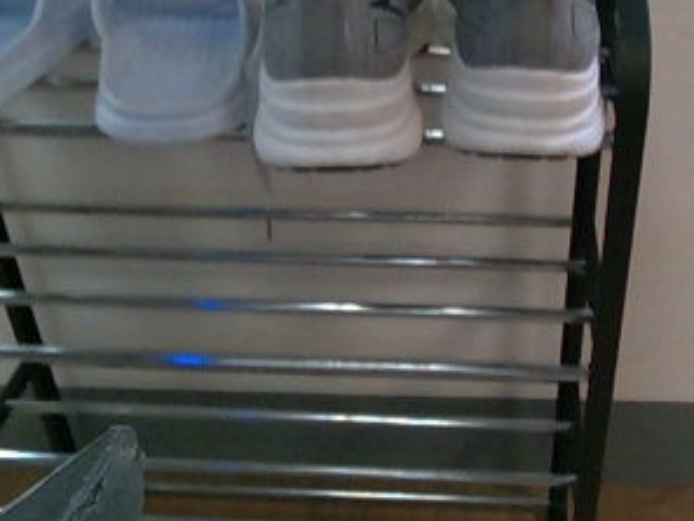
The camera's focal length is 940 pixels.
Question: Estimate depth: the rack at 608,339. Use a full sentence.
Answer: From where the picture was taken, the rack at 608,339 is about 49.0 cm away.

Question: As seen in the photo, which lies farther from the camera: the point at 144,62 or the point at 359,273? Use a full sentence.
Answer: Of the two, the point at 144,62 and the point at 359,273, the farther is the point at 359,273.

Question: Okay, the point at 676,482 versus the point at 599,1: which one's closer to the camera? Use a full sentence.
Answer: Looking at the point at 676,482 and the point at 599,1, what sits nearer the lens is the point at 599,1.

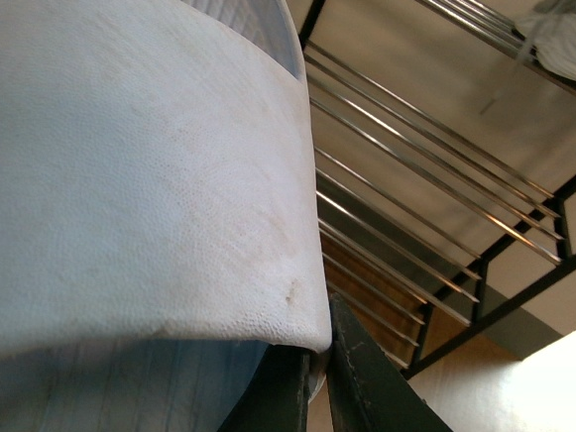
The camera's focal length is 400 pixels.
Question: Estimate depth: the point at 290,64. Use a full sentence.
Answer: From where the picture was taken, the point at 290,64 is about 11.4 cm away.

